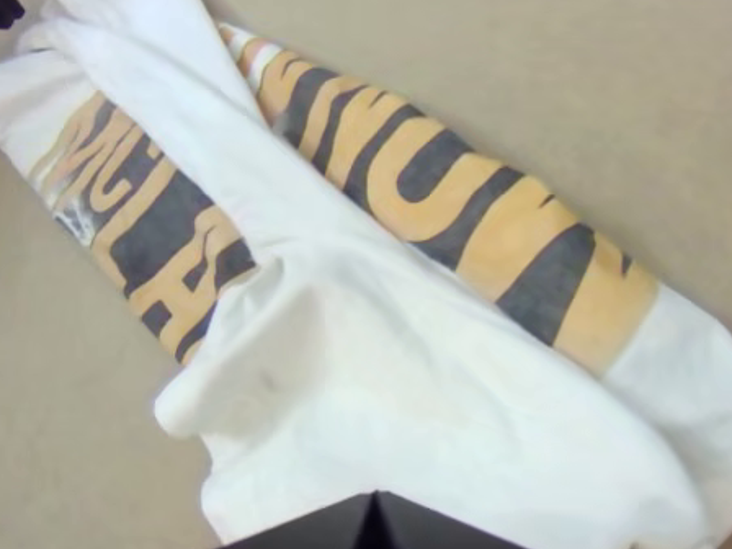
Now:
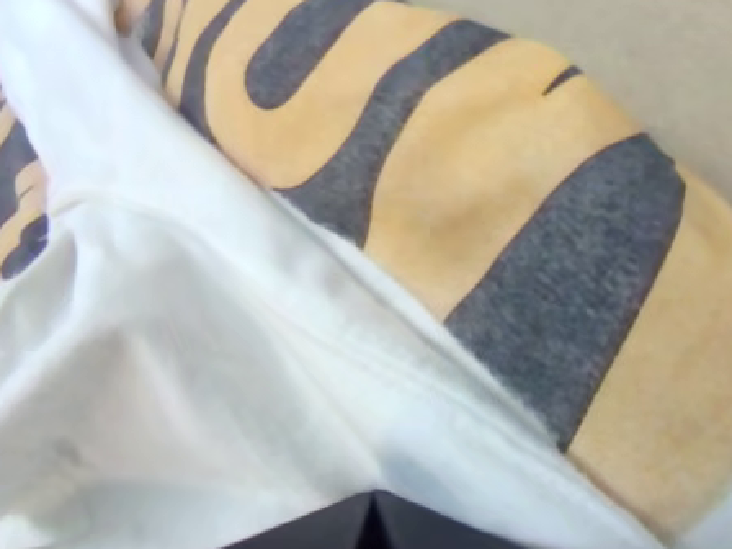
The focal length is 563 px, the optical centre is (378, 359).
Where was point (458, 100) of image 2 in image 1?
[504, 209]
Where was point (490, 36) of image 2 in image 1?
[516, 176]
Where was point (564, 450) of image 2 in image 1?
[551, 345]
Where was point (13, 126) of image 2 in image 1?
[175, 178]
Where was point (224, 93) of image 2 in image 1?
[382, 190]
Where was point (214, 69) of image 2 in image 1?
[374, 175]
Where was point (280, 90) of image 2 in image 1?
[418, 194]
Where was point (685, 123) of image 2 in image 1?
[609, 201]
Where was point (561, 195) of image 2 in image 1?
[545, 249]
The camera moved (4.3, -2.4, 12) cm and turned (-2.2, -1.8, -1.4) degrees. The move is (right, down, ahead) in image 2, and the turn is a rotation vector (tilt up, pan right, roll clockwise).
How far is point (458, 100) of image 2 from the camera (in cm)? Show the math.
Same point in image 1: (504, 209)
Lens distortion: too large to triangulate
Depth by eye ≈ 7.9 cm
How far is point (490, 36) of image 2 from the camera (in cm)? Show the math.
Same point in image 1: (516, 176)
Lens distortion: too large to triangulate
Depth by eye ≈ 8.3 cm
